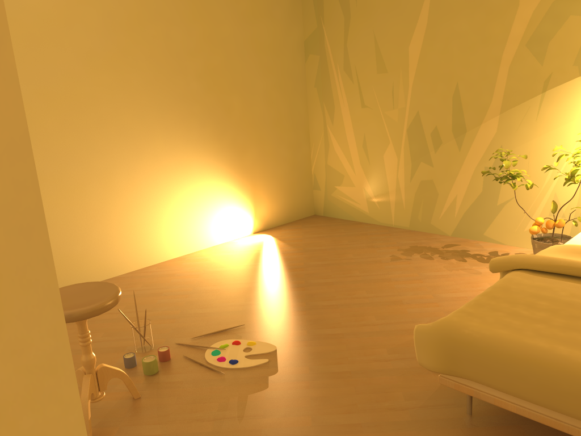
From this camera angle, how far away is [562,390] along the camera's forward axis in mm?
1548

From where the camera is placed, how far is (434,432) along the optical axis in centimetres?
192

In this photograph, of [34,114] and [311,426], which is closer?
[311,426]

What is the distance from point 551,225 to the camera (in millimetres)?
3244

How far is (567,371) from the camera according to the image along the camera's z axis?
1.55 meters

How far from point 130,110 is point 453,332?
3.02 m

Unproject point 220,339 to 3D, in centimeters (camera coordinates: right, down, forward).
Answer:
(-39, 68, 279)

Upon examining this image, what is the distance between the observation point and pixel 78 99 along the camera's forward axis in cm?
360

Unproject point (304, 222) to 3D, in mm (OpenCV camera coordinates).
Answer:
(144, 44, 5213)

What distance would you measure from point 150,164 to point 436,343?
291cm

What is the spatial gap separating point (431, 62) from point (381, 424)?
3.11 meters

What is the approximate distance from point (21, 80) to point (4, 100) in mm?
3635

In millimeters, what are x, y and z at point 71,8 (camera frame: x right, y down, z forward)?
(-1521, -1450, 3490)

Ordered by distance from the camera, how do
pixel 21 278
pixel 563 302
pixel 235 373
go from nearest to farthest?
pixel 21 278 < pixel 563 302 < pixel 235 373

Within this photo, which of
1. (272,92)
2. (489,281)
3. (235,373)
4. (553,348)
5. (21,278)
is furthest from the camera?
(272,92)

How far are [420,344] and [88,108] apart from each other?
9.58ft

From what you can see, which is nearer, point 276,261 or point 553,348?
point 553,348

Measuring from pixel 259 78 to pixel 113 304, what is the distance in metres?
3.20

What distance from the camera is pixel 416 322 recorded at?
2824 mm

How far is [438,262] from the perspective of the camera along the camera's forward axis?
12.3 feet

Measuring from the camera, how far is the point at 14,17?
3256mm

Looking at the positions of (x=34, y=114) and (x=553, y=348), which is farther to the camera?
(x=34, y=114)

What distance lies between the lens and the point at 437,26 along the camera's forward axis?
159 inches
